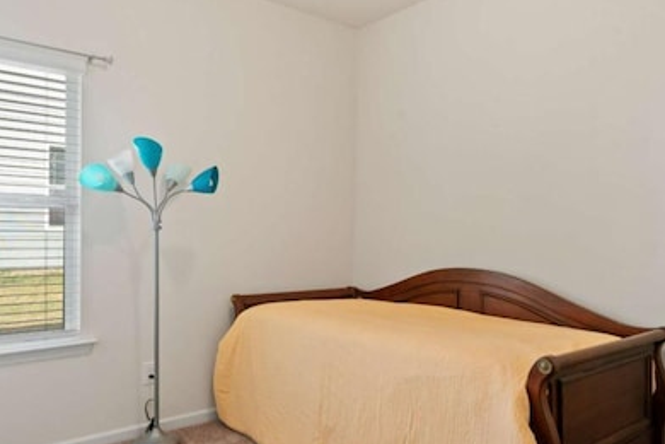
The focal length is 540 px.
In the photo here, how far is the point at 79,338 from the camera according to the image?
2671mm

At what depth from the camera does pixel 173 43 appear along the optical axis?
2965mm

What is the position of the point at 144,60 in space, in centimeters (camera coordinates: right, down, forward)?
(-99, -85, 286)

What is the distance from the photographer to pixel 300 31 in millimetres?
3493

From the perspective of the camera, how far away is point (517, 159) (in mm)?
2786

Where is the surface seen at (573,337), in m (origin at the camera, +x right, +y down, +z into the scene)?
(0.97, 0.46, 2.17)

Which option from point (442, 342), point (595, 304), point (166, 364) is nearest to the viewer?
point (442, 342)

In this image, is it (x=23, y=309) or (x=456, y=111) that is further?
(x=456, y=111)

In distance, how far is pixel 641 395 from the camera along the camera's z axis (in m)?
2.05

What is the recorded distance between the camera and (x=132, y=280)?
283cm

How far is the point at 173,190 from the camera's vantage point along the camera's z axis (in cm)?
287

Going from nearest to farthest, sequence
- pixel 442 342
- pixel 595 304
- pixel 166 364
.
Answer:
pixel 442 342 → pixel 595 304 → pixel 166 364

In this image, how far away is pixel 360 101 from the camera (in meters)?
3.75

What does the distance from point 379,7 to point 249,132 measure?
1153 mm

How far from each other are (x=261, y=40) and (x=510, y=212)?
5.91 feet

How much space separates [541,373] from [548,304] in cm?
112

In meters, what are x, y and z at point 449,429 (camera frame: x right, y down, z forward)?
(0.39, 0.69, 1.79)

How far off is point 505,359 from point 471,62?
6.09 feet

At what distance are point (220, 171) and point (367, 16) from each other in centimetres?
144

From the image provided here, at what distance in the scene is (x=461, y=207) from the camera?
306 centimetres

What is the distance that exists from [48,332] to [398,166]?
2.16 metres

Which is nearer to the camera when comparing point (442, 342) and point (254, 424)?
point (442, 342)

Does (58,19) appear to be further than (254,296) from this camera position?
No
